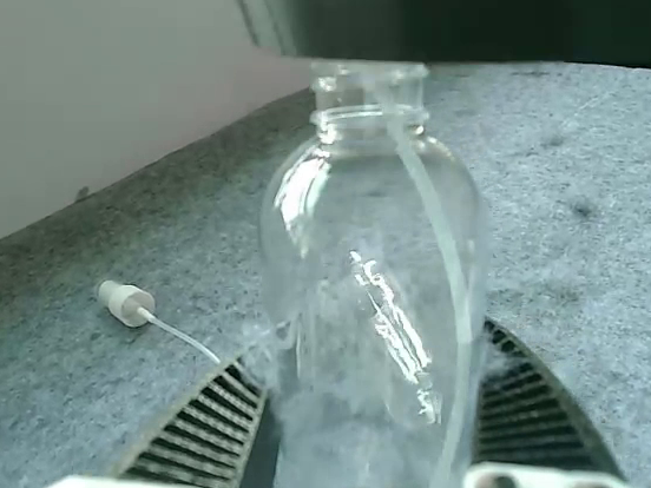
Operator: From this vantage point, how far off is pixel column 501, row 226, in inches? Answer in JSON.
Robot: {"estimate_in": 14.0}
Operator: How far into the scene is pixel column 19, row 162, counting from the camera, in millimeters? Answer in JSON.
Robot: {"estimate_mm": 438}
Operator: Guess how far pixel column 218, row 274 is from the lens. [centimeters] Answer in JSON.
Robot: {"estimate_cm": 36.0}
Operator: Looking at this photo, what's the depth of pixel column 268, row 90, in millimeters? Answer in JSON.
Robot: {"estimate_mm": 604}
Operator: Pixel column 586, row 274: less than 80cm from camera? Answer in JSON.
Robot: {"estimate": true}
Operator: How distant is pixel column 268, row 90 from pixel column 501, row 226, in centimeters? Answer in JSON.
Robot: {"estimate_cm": 34.7}
